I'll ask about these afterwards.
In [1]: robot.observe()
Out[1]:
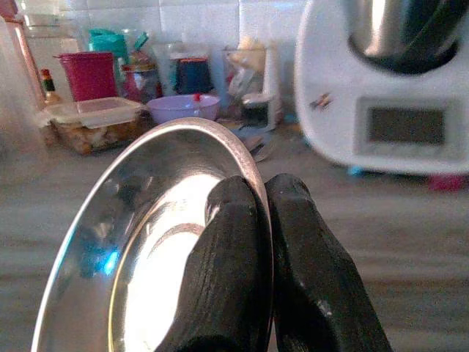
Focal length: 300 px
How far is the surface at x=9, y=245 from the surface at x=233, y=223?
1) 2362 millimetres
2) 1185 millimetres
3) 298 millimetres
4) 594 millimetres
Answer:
3)
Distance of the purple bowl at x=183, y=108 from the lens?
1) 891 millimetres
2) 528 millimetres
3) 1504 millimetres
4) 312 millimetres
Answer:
2)
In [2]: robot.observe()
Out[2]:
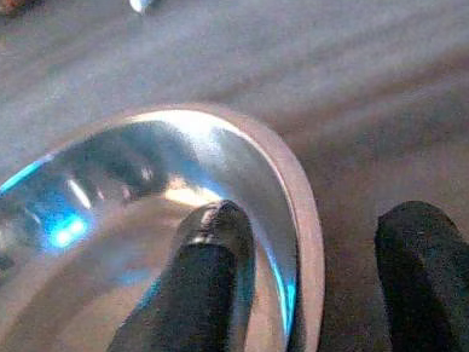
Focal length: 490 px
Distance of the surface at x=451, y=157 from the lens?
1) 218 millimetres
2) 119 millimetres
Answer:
2)
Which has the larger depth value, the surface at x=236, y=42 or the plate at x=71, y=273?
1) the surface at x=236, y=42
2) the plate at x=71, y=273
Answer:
1)
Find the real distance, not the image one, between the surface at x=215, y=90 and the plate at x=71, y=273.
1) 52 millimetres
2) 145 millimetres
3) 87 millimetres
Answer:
3)
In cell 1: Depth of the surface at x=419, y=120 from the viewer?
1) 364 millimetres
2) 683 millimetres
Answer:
1)
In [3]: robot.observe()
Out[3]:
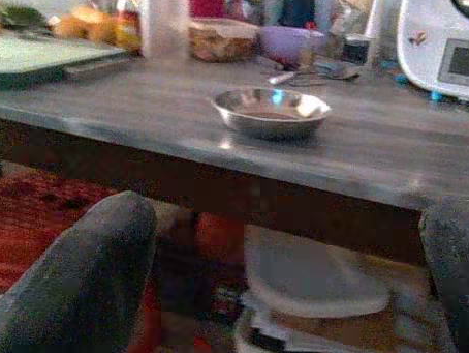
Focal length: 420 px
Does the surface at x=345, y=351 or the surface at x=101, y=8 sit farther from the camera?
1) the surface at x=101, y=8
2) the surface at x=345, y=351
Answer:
1)
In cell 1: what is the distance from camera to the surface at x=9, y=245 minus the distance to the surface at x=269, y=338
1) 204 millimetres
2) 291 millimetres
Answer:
1)
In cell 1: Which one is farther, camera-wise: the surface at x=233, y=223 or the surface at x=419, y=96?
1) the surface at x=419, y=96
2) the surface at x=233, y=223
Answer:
1)
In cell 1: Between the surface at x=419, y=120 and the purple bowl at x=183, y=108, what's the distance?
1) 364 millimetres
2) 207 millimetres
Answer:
1)
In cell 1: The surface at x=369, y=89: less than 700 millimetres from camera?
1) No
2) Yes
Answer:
2)
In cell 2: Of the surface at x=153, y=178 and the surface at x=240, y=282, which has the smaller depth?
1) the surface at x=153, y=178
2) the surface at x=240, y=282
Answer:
2)
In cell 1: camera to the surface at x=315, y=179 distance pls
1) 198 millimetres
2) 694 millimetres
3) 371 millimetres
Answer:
3)
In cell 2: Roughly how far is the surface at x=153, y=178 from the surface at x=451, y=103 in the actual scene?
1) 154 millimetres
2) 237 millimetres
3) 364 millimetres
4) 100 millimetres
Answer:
4)
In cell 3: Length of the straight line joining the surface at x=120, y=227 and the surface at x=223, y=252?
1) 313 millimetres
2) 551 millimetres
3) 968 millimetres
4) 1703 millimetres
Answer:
3)
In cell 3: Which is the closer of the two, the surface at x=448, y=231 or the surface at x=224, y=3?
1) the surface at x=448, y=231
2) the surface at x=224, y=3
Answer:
1)
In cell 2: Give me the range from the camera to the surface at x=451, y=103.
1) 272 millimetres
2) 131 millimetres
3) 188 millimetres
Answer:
2)
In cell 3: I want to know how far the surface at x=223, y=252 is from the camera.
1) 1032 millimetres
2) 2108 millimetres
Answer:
1)
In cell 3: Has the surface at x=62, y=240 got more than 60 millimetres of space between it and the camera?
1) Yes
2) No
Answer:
1)
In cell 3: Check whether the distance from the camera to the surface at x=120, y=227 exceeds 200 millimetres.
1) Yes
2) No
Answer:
2)
